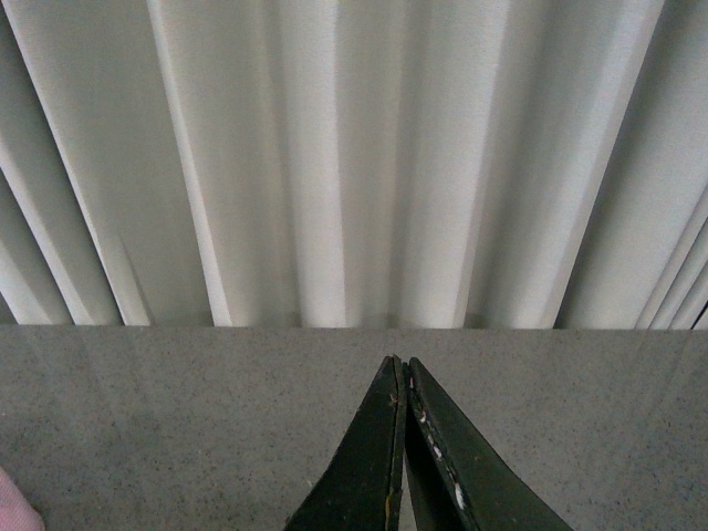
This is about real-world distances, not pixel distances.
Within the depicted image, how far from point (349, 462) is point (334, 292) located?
47.2cm

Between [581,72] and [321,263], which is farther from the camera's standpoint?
[321,263]

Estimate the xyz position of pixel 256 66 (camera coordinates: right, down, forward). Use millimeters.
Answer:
(-100, -208, 446)

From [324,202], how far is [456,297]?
0.20 meters

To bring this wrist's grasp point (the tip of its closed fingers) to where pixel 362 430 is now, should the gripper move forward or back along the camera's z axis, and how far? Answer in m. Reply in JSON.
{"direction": "back", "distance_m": 0.026}

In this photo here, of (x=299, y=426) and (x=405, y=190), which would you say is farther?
(x=405, y=190)

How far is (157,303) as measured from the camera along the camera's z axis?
1.861 feet

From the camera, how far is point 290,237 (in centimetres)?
55.3

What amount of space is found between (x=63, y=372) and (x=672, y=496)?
0.61 m

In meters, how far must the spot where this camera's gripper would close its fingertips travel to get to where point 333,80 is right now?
0.34

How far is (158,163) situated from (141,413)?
0.884 feet

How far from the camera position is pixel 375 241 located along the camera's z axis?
549 mm

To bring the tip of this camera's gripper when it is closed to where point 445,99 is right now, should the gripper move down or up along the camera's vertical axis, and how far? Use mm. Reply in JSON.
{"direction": "up", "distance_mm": 189}

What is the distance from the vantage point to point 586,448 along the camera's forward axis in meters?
0.41

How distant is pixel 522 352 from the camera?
0.53 m

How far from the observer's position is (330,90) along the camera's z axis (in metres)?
0.40

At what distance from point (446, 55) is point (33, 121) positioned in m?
0.40

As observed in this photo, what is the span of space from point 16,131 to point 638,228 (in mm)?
643

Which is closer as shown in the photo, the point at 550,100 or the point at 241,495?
the point at 241,495

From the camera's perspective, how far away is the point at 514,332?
0.56 m

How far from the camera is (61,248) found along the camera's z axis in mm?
488

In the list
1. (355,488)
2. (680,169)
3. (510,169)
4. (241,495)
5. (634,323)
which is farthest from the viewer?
(634,323)

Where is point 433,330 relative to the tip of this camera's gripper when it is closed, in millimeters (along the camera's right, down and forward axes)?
(92, 53, 463)

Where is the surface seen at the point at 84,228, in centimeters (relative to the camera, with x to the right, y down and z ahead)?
(-30.7, -4.8, 49.7)

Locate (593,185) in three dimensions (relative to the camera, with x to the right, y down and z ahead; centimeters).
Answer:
(24.5, -8.8, 44.8)

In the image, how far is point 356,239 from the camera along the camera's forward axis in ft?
1.68

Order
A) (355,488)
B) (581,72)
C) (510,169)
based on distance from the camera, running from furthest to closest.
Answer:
1. (510,169)
2. (581,72)
3. (355,488)
